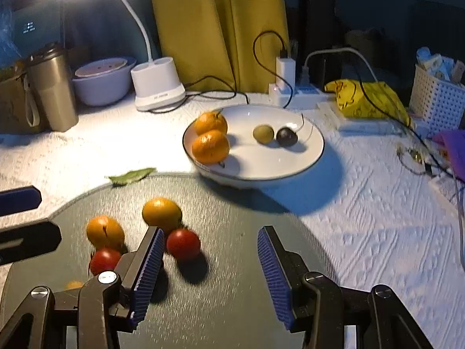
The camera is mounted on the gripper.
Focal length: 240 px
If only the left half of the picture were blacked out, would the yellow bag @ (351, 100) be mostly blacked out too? no
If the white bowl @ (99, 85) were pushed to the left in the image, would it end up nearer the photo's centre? no
